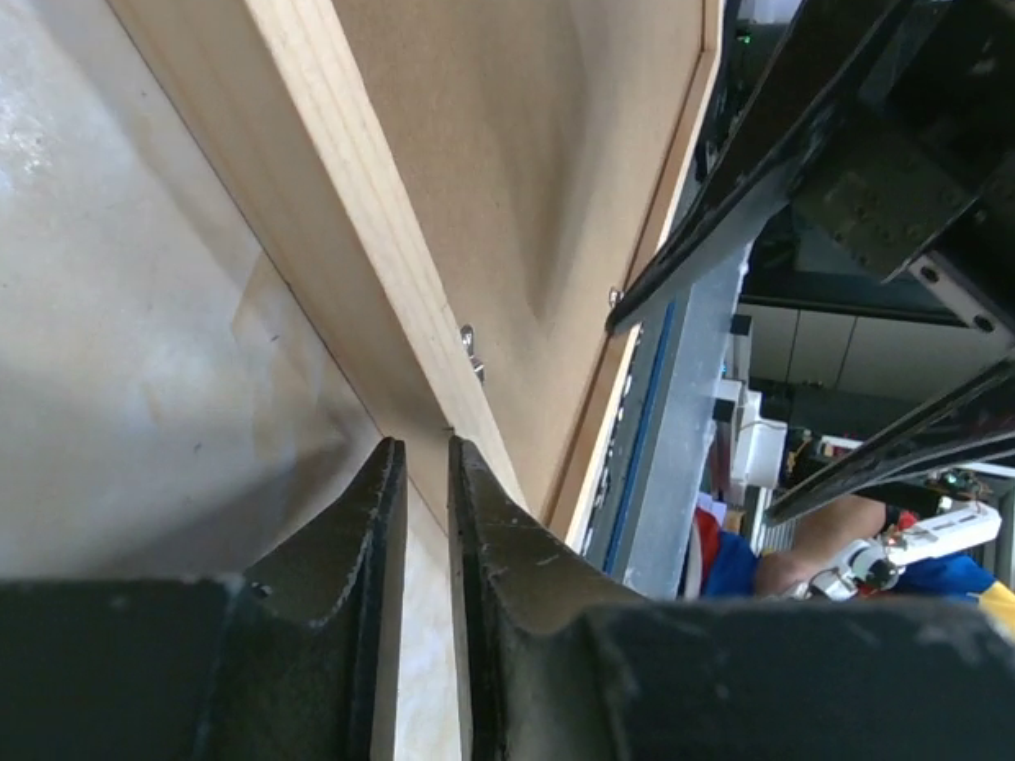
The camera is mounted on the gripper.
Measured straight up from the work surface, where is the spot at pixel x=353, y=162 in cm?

~1.9cm.

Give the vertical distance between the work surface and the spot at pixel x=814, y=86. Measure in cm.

~6.9cm.

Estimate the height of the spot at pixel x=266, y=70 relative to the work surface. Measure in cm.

~1.6cm.

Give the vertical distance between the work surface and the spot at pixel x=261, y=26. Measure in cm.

~1.7cm.

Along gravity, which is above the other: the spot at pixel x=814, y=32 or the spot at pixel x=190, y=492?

The spot at pixel x=814, y=32.

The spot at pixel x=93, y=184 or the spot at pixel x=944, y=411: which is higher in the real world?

The spot at pixel x=944, y=411.

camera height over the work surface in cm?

~7.8cm.

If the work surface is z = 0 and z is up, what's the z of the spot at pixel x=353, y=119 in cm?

~1.9cm.

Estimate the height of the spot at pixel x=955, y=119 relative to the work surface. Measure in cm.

~10.1cm.

